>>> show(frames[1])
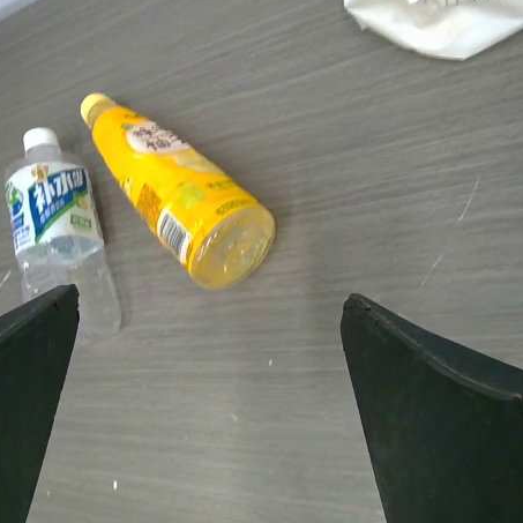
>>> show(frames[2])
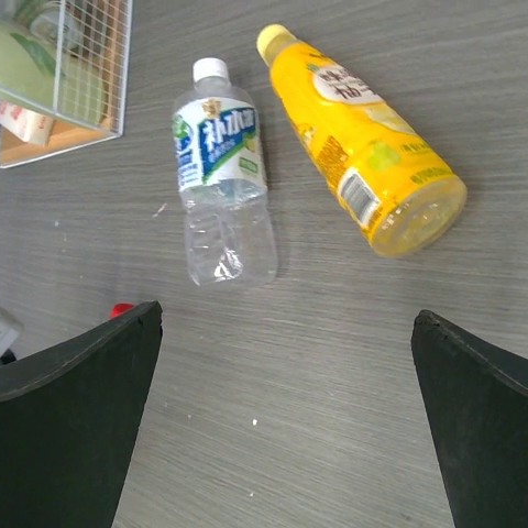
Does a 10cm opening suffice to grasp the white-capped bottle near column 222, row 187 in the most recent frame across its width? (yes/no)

Yes.

